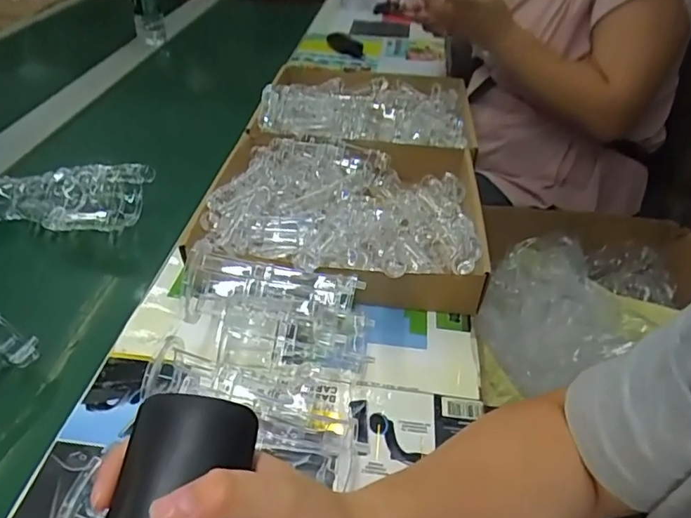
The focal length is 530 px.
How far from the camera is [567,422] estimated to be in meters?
0.37

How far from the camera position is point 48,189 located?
632 millimetres

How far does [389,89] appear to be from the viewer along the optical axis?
0.91 m

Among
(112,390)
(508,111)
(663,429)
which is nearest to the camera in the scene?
(663,429)

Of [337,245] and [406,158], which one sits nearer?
[337,245]

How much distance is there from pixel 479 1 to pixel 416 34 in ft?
1.18

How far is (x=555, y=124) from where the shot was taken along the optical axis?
0.88m

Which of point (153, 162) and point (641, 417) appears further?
point (153, 162)

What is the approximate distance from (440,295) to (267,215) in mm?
203

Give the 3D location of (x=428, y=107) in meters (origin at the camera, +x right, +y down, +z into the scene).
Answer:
(0.132, -0.242, 0.859)

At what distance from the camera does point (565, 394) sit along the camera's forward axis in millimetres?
400

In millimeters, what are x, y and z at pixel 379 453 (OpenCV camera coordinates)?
(27, 152, 415)

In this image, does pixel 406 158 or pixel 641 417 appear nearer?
pixel 641 417

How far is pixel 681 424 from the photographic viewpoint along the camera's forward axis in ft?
0.95

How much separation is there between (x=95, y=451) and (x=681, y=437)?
399 millimetres

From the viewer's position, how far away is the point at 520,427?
366mm

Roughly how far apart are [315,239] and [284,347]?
4.94 inches

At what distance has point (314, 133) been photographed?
739mm

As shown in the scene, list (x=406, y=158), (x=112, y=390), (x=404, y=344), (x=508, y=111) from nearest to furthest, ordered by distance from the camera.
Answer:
(x=112, y=390) → (x=404, y=344) → (x=406, y=158) → (x=508, y=111)

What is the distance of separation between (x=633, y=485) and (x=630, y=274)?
0.60m

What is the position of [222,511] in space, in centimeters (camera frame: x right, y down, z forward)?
(-4.9, 10.0, 20.8)

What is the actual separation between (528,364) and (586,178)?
1.148 feet

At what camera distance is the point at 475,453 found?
1.121 ft
